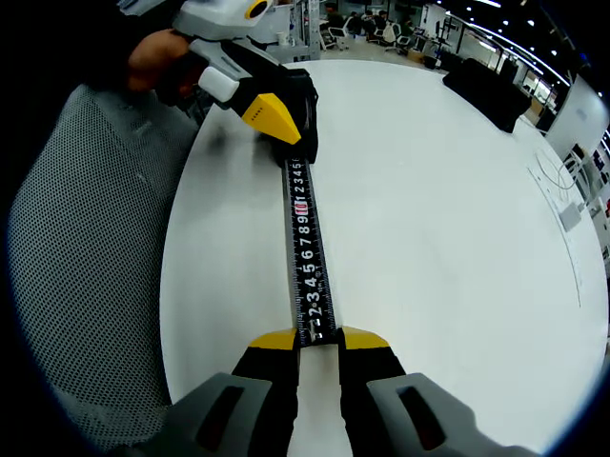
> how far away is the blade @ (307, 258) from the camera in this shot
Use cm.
The depth of the blade @ (307, 258) is 14cm.
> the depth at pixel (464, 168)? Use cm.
From the viewpoint of this photo, pixel (464, 168) is 19cm away.
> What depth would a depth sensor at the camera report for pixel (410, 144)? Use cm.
The range from the camera to pixel (410, 144) is 21cm.
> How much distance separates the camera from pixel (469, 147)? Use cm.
The camera is separated from pixel (469, 147) by 21cm.
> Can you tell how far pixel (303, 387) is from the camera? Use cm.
Pixel (303, 387) lies at roughly 11cm from the camera.
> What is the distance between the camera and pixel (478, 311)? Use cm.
The distance between the camera and pixel (478, 311) comes out to 12cm.
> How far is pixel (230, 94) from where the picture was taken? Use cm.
The distance between the lens and pixel (230, 94) is 12cm.
